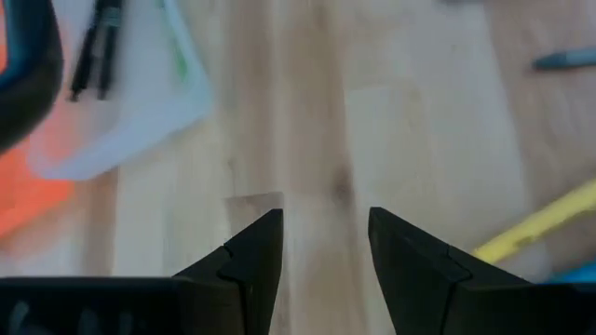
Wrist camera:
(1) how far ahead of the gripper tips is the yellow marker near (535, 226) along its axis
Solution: 2.9 cm
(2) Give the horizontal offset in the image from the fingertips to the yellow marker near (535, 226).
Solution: 10.2 cm to the right
